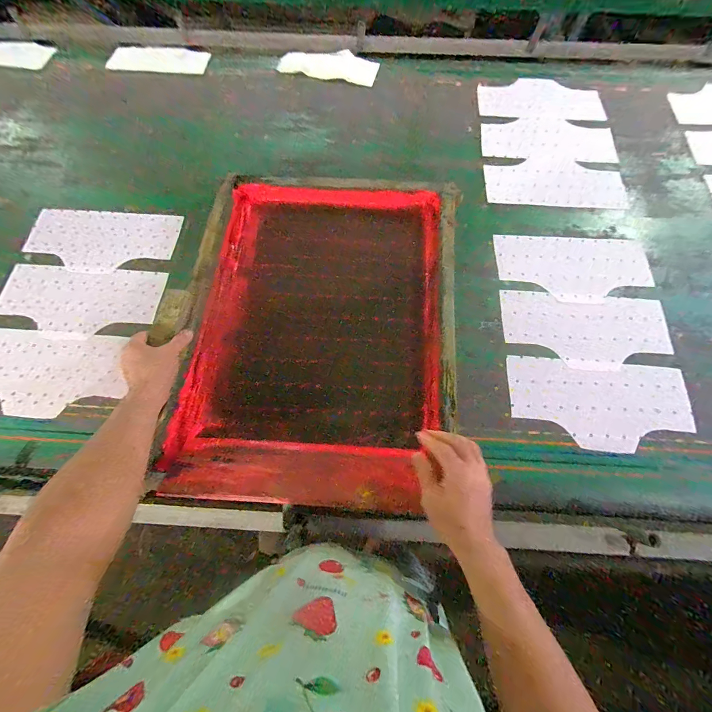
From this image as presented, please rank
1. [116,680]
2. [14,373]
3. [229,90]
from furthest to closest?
[229,90], [14,373], [116,680]

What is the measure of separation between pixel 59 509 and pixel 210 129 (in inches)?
37.76

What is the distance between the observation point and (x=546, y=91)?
3.060 ft

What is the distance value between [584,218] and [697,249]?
25.6 centimetres

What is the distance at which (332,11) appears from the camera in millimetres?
1087

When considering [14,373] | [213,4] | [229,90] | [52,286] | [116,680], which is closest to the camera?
[116,680]

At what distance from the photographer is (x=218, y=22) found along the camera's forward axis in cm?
107.2

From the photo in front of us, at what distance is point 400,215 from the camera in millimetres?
742

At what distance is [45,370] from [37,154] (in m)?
0.681

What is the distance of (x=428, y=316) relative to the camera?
0.645 meters

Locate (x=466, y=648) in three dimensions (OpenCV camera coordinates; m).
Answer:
(0.125, 0.329, 0.366)

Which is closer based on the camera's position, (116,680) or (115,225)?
(116,680)

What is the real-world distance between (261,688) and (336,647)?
73 millimetres

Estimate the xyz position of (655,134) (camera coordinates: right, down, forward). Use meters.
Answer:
(0.794, -0.587, 0.862)

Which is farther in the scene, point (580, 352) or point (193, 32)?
point (193, 32)

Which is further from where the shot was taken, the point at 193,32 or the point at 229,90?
the point at 193,32

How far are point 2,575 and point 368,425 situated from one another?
0.459 m

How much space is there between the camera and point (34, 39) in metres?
1.097

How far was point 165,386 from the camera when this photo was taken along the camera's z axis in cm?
53.5

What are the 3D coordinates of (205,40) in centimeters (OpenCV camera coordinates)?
(-49.8, -104.4, 107.7)

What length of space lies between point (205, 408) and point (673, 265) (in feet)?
3.348

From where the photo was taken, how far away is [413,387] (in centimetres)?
60.0

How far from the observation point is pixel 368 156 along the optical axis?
83.0cm
